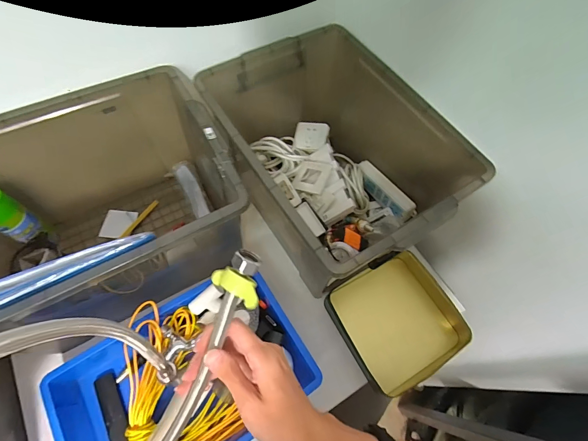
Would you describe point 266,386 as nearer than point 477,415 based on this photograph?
Yes

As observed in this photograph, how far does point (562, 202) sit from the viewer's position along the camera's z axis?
19.78 inches

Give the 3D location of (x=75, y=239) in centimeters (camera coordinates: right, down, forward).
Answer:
(-53.3, 4.5, 77.1)

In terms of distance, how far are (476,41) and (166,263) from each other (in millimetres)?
710

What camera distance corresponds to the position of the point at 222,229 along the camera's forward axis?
0.661 m

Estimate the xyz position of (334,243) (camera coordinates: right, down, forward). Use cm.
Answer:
(9.9, 5.8, 78.0)

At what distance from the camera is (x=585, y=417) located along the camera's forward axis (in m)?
0.720

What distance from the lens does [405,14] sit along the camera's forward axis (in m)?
0.647

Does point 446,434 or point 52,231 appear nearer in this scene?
point 52,231

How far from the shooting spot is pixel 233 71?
667 millimetres

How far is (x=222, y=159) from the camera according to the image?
0.531m

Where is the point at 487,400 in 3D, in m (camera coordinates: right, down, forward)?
(0.594, 0.554, 0.971)

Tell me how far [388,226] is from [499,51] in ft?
1.227

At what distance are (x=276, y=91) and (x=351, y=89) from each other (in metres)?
0.184

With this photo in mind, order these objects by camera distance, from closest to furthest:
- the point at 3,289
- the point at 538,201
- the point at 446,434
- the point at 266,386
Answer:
1. the point at 266,386
2. the point at 3,289
3. the point at 538,201
4. the point at 446,434

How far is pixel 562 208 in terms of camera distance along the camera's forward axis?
1.666 ft

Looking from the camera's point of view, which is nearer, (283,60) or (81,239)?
(283,60)

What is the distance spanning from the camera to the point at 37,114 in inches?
22.71

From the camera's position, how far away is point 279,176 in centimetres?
75.0

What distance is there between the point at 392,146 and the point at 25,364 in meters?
0.923

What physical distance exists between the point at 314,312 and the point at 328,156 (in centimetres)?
38.7

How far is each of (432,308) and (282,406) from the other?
590 mm

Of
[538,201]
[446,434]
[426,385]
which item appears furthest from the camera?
[426,385]
